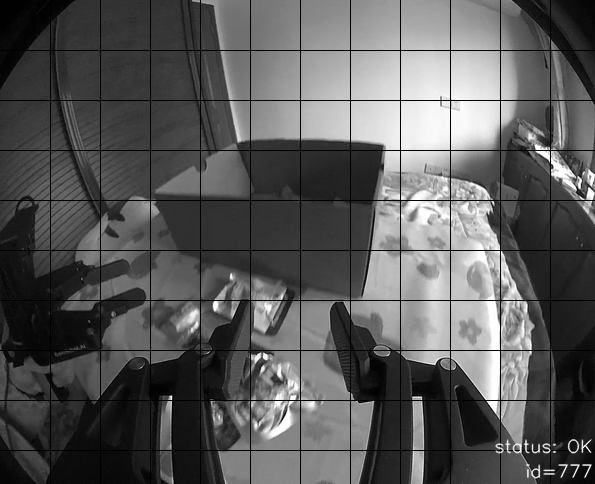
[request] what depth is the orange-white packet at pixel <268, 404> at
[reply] 6.4 inches
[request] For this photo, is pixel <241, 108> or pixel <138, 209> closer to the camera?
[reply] pixel <138, 209>
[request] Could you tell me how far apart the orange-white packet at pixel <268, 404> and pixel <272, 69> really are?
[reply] 85.0 inches
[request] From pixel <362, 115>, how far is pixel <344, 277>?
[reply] 70.4 inches
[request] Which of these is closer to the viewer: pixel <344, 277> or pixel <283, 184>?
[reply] pixel <344, 277>
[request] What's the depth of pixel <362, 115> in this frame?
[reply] 61.8 inches
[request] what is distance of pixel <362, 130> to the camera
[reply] 65.0 inches
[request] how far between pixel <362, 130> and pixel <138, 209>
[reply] 67.4 inches
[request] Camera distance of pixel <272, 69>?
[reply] 60.3 inches
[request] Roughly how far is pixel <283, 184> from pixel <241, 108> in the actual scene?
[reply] 75.8 inches
